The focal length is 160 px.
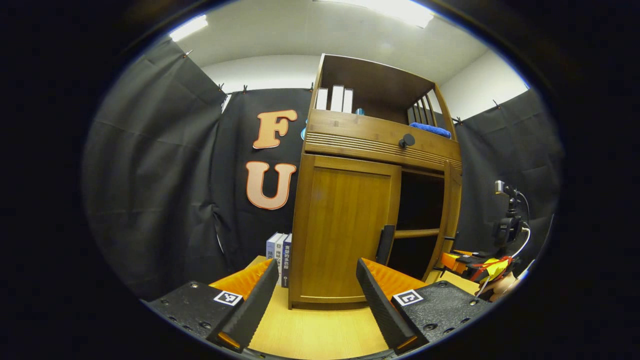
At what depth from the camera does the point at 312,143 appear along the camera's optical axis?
1.275 feet

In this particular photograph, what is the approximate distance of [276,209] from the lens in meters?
0.90

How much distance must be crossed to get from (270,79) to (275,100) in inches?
11.69

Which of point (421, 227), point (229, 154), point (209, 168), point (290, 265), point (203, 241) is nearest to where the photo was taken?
point (290, 265)

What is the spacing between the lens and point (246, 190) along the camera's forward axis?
913mm

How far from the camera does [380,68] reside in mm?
491

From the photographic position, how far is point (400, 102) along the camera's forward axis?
725 mm

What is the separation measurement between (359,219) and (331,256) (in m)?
0.13

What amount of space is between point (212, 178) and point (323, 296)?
3.104ft

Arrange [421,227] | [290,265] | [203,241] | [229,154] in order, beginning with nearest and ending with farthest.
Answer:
[290,265] → [421,227] → [203,241] → [229,154]

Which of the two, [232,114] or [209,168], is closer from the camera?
[209,168]

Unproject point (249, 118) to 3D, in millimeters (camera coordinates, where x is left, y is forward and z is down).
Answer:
(480, 944, -501)

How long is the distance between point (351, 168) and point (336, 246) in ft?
0.74

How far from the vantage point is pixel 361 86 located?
66.6 centimetres

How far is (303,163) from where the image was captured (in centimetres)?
38.1

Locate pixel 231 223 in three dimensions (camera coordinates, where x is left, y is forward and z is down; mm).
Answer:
(575, 911, 305)

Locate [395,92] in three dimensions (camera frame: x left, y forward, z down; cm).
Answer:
(-40.3, 65.1, -54.2)

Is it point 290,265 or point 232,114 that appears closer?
point 290,265

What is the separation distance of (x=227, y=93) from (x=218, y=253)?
4.446 ft

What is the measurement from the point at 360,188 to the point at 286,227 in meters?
0.65

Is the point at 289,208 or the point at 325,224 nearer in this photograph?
the point at 325,224

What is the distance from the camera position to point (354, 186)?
0.39m

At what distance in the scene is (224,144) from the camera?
0.91 m
